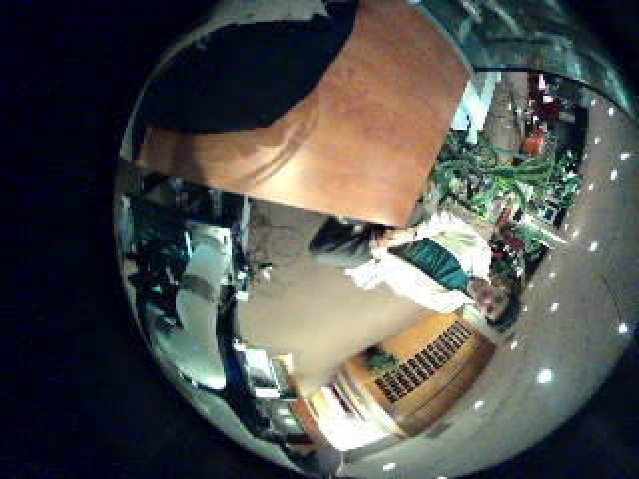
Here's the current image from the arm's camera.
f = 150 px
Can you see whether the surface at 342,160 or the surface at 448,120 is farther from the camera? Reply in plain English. The surface at 448,120 is deeper.
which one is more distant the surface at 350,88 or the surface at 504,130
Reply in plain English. I'd go with the surface at 504,130.
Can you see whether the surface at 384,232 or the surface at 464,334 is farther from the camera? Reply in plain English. the surface at 464,334
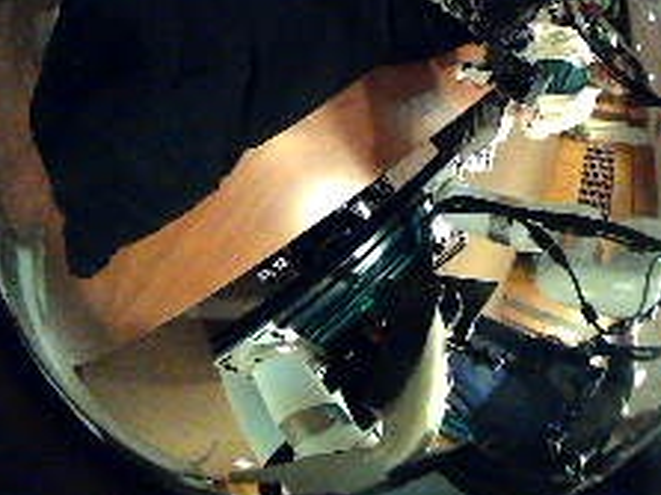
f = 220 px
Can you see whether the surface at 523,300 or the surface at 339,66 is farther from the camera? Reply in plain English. The surface at 523,300 is deeper.
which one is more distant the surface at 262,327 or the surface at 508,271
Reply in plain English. I'd go with the surface at 508,271.
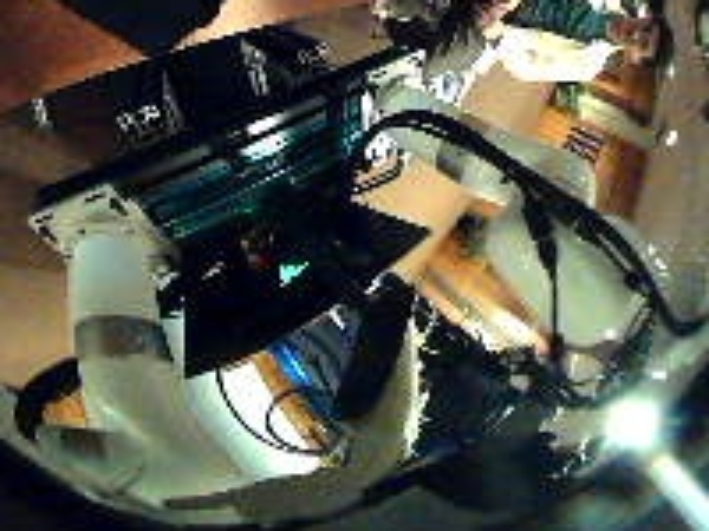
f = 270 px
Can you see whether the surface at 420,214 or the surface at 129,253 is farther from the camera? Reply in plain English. The surface at 420,214 is deeper.
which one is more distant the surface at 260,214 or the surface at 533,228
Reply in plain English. I'd go with the surface at 260,214.
